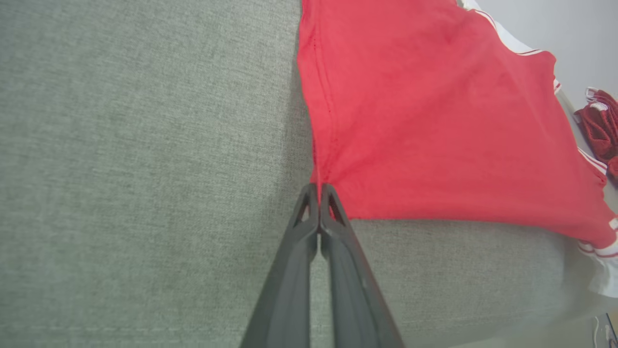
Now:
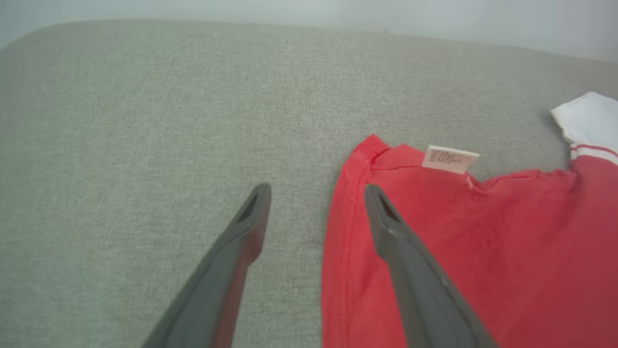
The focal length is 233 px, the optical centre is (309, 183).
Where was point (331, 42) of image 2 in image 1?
out of view
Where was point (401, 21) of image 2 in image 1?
out of view
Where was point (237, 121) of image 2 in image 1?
out of view
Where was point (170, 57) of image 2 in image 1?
out of view
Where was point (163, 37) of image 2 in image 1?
out of view
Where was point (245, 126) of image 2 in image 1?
out of view
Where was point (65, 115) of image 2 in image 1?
out of view
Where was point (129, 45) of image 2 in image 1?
out of view
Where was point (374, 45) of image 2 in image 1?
out of view
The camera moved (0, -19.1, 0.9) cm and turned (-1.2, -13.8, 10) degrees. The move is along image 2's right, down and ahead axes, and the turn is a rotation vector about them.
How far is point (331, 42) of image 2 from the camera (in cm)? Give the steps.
In image 1: out of view, so can't triangulate
Estimated depth ≈ 26.6 cm
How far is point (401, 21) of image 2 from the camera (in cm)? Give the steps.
In image 1: out of view, so can't triangulate
Estimated depth ≈ 43.7 cm
